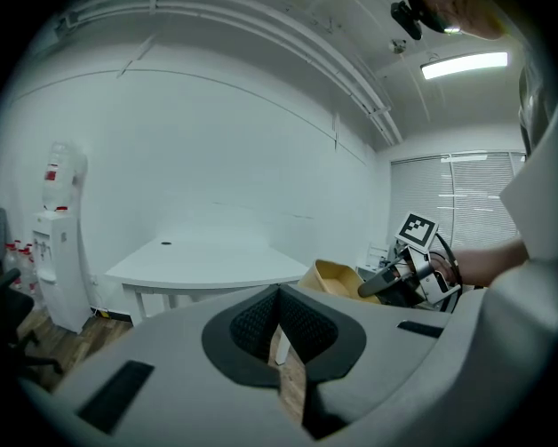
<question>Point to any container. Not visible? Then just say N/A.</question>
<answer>column 342, row 281</answer>
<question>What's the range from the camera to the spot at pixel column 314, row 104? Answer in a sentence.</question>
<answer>The estimated depth of the spot at pixel column 314, row 104 from the camera is 147.0 centimeters.</answer>
